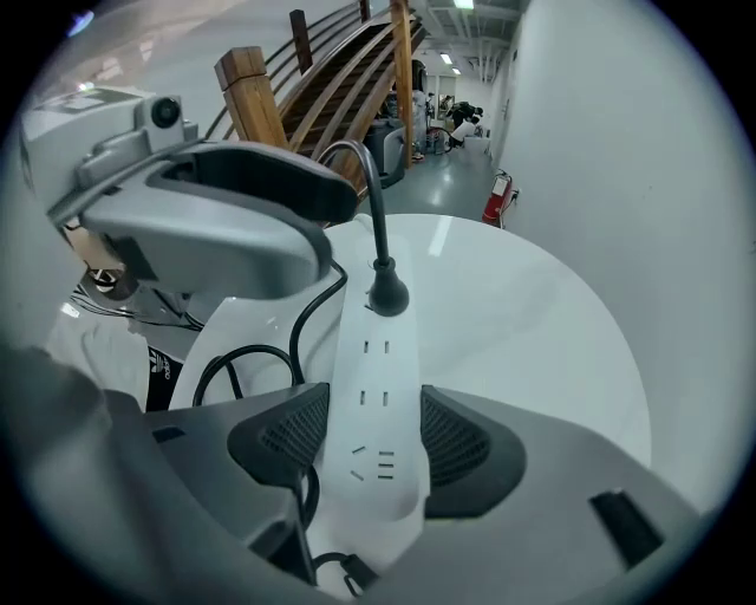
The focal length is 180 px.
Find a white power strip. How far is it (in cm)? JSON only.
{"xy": [373, 453], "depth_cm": 7.7}
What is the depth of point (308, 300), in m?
0.179
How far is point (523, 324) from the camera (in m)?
0.141
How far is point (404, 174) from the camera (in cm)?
204.1
